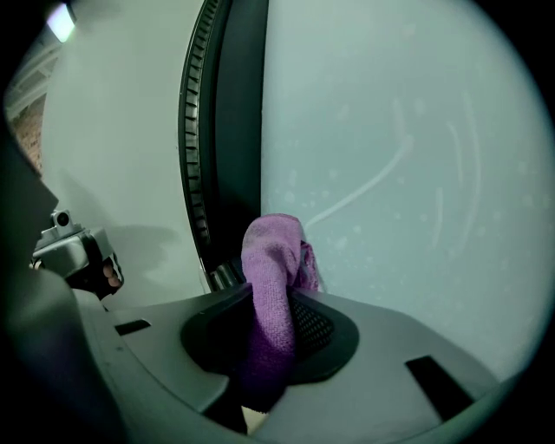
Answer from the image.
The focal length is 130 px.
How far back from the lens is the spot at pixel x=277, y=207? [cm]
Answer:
About 14.4cm
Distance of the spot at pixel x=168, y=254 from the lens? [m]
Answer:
About 0.215m
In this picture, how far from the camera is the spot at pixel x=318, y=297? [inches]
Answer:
About 3.1in
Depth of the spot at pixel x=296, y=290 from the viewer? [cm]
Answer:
About 9.4cm
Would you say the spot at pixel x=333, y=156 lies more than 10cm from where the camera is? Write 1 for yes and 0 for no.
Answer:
0
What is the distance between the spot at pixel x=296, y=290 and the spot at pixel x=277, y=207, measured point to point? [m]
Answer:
About 0.086m
